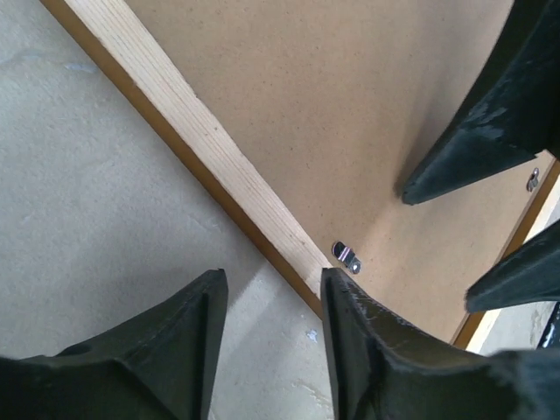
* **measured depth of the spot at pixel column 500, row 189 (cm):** 25.7
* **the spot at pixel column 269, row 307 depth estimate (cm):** 17.4
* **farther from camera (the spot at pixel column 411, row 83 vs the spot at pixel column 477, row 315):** spot at pixel column 477, row 315
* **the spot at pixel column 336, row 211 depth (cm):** 18.0
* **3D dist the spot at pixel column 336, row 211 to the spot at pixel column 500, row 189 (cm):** 15.0
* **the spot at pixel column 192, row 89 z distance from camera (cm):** 14.2
